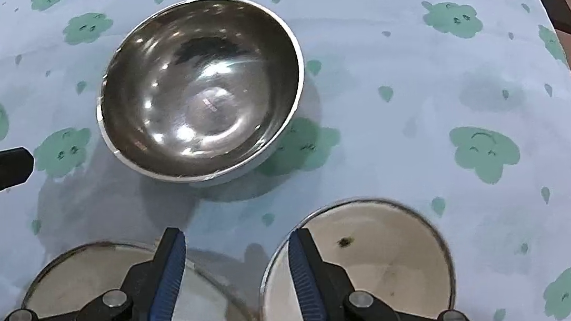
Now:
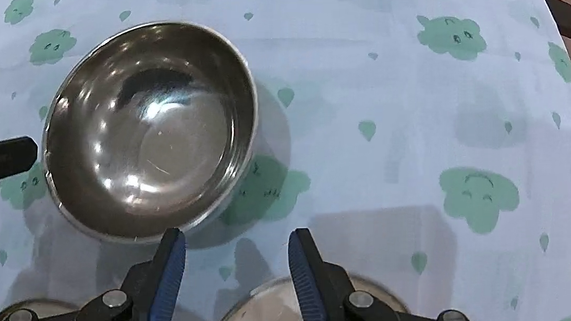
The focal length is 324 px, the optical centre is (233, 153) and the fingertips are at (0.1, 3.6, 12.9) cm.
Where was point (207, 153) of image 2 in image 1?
[253, 110]
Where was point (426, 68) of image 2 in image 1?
[432, 44]
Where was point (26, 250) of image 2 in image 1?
[64, 215]
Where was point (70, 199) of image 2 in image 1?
[125, 149]
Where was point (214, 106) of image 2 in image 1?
[257, 70]
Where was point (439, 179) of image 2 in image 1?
[449, 136]
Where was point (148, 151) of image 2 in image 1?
[199, 109]
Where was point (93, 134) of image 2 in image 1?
[146, 93]
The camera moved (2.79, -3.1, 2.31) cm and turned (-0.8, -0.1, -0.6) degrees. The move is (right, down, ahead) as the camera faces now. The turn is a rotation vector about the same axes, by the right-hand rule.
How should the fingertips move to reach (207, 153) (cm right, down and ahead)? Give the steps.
Match in image 1: (253, 110)
Lens distortion: small
Without the rotation = (253, 110) rotated by (0.8, 0.1, 0.6) degrees = (254, 106)
Disparity in x = 254 - 207 = 47 px
Pixels from centre = 254 - 233 = 21 px
Depth = (focal length * move right - pixels from centre * move ahead) / disparity = (324 * 2.79 - 21 * 2.31) / 47 = (903.96 - 48.51) / 47 = 855.45 / 47 = 18.2 cm
Right of the camera = (x - centre x) * depth / focal length = (207 - 233) * 18.2 / 324 = -1.5 cm
Down from the camera = (y - centre y) * depth / focal length = (153 - 153) * 18.2 / 324 = 0.0 cm
Offset = (right, down, depth) - fingertips = (-1.5, 0.0, 18.2) - (0.1, 3.6, 12.9) = (-1.6, -3.6, 5.3) cm
Between the fingers? no
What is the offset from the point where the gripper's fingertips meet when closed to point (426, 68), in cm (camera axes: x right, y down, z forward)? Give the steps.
Match in image 1: (432, 44)
Lens distortion: too large to triangulate
Depth ~ 19.9 cm
Right of the camera ~ 14.0 cm
Down from the camera ~ -6.2 cm
Offset = (right, down, depth) - fingertips = (14.0, -6.2, 19.9) - (0.1, 3.6, 12.9) = (13.9, -9.8, 7.0) cm
Between the fingers? no
